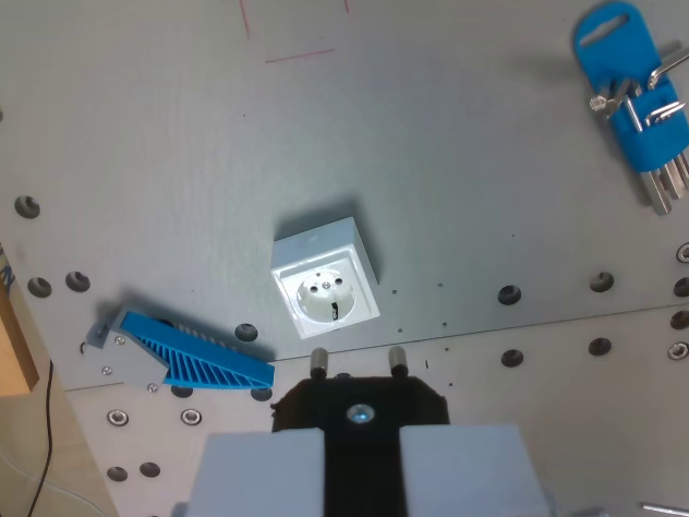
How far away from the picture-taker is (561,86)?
441 mm

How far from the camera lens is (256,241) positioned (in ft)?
1.609

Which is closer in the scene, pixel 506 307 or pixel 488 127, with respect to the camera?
pixel 488 127

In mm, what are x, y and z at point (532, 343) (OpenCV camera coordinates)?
(152, 68, 535)

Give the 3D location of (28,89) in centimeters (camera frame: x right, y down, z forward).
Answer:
(-20.8, -11.1, 44.0)

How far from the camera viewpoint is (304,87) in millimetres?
438

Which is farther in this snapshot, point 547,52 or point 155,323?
point 155,323

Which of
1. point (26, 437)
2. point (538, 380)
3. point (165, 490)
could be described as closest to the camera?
point (538, 380)

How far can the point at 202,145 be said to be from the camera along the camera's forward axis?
1.498 ft

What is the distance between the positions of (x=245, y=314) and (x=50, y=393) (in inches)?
60.93

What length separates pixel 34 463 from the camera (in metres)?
1.953

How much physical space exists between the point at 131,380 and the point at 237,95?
0.745ft

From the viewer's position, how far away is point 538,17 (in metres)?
0.421

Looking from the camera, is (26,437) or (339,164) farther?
(26,437)

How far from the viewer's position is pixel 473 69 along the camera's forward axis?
0.434m

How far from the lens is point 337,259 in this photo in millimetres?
447

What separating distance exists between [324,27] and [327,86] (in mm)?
37

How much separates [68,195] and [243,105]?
0.477 ft

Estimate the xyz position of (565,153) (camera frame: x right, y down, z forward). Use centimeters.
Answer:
(15.3, -7.3, 46.2)

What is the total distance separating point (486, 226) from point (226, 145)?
7.70 inches

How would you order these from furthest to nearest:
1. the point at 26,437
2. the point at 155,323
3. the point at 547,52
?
the point at 26,437 → the point at 155,323 → the point at 547,52

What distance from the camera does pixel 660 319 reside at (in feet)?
1.727

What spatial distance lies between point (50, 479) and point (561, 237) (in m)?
1.937
